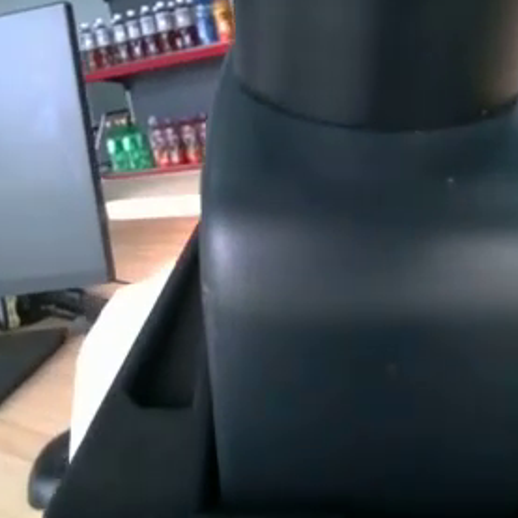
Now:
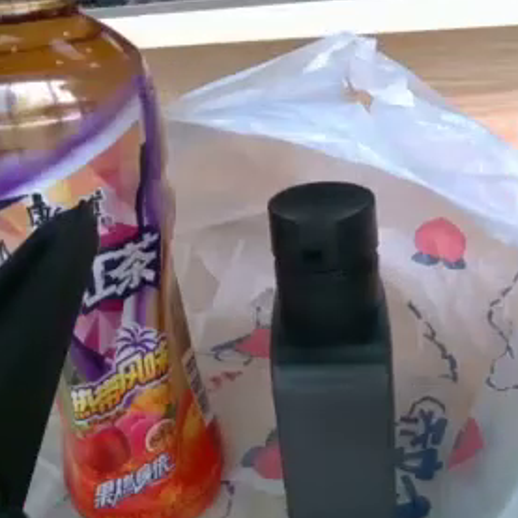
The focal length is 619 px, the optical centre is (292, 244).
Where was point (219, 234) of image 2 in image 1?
hidden
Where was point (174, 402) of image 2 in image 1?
hidden
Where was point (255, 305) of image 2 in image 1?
hidden
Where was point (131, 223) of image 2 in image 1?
hidden
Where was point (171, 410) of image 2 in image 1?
hidden
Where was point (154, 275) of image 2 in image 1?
hidden
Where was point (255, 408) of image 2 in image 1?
hidden
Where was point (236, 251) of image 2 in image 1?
hidden
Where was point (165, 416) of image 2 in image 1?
hidden
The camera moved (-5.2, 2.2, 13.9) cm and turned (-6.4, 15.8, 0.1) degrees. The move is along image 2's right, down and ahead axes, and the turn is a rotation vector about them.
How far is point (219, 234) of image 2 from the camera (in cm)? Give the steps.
Match in image 1: hidden, so can't triangulate
Estimated depth: about 38.5 cm
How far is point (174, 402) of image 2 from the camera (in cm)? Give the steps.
Match in image 1: hidden, so can't triangulate
Estimated depth: about 23.1 cm
